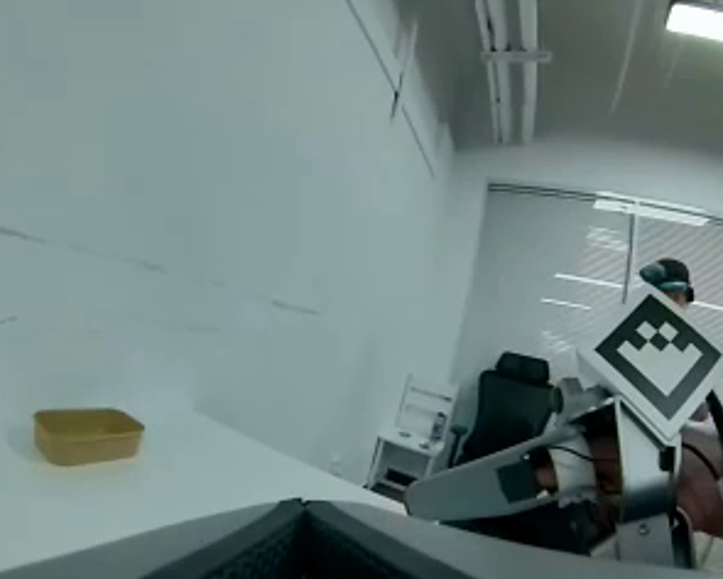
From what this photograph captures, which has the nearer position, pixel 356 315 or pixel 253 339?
pixel 253 339

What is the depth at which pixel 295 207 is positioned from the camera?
1.150 m

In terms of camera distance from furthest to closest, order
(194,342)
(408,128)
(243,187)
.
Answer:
(408,128)
(243,187)
(194,342)

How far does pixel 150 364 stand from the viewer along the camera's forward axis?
0.695m

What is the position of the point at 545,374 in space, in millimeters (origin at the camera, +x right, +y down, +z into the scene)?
(1290, 562, 2455)

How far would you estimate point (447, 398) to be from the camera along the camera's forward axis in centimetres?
286.9

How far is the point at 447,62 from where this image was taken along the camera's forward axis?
108.41 inches

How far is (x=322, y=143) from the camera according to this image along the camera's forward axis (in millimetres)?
1249

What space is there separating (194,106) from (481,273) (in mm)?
2794

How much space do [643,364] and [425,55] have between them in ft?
8.480

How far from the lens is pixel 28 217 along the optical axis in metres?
0.437

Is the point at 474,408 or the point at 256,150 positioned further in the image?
the point at 474,408

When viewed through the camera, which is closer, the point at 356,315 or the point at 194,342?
the point at 194,342

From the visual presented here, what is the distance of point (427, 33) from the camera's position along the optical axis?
222.7 centimetres

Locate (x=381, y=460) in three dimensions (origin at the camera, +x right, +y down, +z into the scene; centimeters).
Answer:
(17.6, 130.5, 267.6)

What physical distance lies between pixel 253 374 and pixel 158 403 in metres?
0.361

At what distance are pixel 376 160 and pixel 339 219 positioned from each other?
0.456 meters

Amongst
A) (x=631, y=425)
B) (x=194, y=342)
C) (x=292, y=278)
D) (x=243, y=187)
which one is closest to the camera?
(x=631, y=425)

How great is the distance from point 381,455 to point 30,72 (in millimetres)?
2864

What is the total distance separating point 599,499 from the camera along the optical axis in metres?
0.170

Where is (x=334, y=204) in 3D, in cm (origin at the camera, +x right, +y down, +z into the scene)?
(-9.8, -32.2, 139.4)

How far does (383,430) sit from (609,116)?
3.230 metres

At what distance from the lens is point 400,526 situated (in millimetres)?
87
